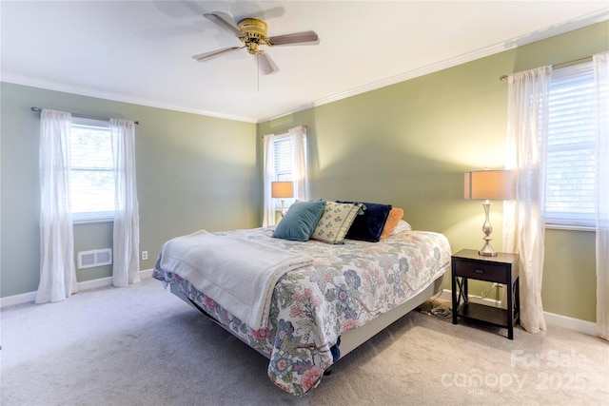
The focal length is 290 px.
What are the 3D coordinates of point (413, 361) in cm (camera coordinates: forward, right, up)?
(201, 76, -111)

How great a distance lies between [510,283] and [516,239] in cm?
50

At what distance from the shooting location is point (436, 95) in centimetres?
308

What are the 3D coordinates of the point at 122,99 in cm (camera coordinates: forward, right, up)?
(385, -244, 139)

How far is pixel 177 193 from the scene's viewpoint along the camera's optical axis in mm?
4406

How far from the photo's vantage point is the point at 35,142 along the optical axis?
10.8 feet

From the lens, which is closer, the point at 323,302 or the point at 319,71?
the point at 323,302

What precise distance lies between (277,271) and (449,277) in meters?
2.22

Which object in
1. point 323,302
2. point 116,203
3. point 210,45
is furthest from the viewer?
point 116,203

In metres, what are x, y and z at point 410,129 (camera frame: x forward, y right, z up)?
(3.30, 1.21, 0.84)

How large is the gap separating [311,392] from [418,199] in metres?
2.29

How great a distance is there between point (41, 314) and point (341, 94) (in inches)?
166

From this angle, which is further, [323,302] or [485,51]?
[485,51]

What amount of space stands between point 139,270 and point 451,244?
13.1 feet

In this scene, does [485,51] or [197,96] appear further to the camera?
[197,96]

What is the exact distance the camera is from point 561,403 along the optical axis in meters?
1.59

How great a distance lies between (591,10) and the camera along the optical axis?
2.14 m

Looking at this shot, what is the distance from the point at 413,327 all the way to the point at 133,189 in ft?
12.2

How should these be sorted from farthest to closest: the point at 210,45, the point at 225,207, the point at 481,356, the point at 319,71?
the point at 225,207 → the point at 319,71 → the point at 210,45 → the point at 481,356

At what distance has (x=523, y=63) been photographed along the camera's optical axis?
253 centimetres

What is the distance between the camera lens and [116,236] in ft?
12.3

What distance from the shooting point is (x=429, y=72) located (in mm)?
3109

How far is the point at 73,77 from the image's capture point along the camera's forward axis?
3209mm
